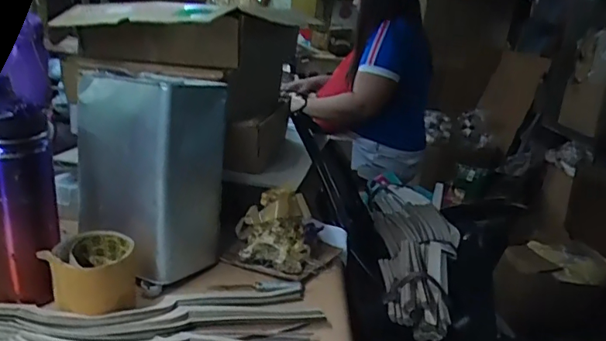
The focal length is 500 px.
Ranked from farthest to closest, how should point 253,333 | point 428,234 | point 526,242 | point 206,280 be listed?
point 526,242, point 428,234, point 206,280, point 253,333

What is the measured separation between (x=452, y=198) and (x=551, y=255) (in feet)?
1.735

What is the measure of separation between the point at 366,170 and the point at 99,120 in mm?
1238

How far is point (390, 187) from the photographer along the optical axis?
3.051 feet

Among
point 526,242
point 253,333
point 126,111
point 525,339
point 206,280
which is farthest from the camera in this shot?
point 526,242

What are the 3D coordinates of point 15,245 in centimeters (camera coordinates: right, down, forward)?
(-29.2, 7.6, 51.0)

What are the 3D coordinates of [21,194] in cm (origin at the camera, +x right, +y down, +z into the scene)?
(-27.8, 2.4, 49.5)

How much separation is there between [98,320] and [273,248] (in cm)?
22.0

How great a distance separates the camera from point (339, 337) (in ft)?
1.721

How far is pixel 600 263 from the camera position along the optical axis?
2027 mm

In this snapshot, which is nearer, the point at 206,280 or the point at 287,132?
the point at 206,280

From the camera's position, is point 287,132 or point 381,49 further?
point 381,49

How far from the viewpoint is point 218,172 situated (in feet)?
2.064

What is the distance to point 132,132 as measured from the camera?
546mm

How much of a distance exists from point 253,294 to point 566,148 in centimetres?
241.6

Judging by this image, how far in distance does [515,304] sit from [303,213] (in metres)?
1.424

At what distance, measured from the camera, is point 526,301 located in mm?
1793

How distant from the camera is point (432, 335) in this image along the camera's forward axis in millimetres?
598

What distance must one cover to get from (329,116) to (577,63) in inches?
61.37

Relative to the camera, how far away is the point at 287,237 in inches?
24.65

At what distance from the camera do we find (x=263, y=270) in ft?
2.011

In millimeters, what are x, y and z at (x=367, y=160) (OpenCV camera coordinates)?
(221, -36, 1716)
